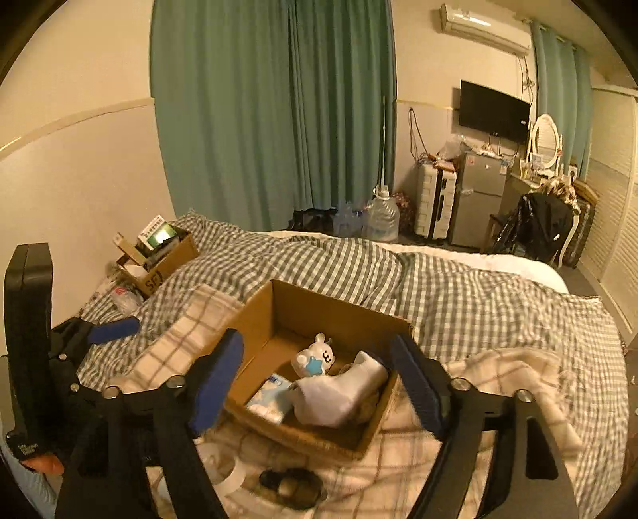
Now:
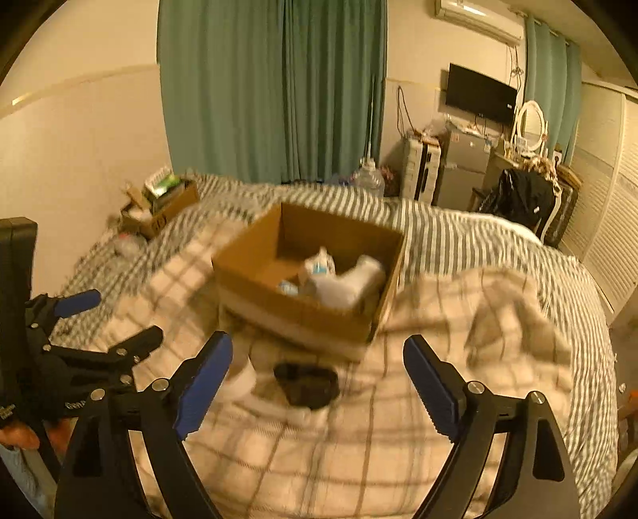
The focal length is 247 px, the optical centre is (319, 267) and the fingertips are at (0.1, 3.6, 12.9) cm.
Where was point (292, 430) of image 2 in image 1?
out of view
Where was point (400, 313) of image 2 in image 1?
[402, 409]
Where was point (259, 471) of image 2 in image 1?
out of view
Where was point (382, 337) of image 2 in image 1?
[379, 436]
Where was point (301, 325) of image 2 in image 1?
[287, 441]
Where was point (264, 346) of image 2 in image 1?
[253, 443]
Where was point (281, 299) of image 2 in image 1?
[264, 422]
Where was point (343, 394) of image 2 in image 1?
[331, 496]
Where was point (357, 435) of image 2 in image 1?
out of view
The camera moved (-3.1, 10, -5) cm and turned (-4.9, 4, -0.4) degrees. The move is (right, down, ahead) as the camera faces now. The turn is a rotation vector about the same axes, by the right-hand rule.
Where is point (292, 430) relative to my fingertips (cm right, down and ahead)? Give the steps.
Same point in image 1: out of view, so can't triangulate
Estimated depth: about 21.7 cm
Right of the camera: about -2.8 cm
Down from the camera: about 17.1 cm
Offset = (right, down, depth) - fingertips = (-2.8, 17.1, 21.7) - (0.1, 3.6, 12.9) = (-2.9, 13.5, 8.8) cm
Is that point where the fingertips would close? no
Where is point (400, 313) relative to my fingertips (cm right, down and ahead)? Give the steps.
Same point in image 1: (402, 409)
Lens distortion: too large to triangulate
Estimated depth: about 35.6 cm
Right of the camera: about 12.3 cm
Down from the camera: about 7.0 cm
Offset = (right, down, depth) - fingertips = (12.3, 7.0, 35.6) - (0.1, 3.6, 12.9) = (12.2, 3.4, 22.7) cm
Is that point where the fingertips would close? no
